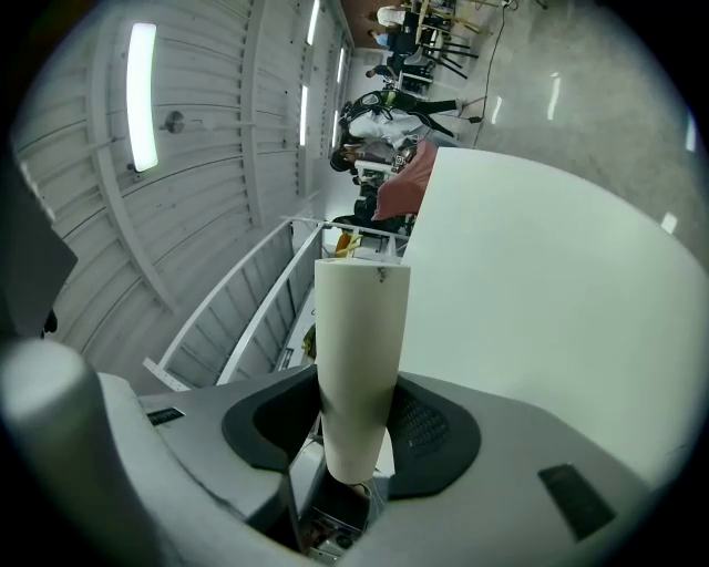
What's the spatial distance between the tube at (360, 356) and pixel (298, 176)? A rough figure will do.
4.6 m.
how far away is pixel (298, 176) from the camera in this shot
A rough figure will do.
3.6 m.
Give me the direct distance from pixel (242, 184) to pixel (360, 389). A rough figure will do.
2.9 m.
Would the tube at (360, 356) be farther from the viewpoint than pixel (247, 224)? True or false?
False.
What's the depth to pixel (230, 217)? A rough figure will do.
2.0 m.
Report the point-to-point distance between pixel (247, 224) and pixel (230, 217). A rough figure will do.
0.4 m.
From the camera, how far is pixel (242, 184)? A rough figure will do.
2.0 m.
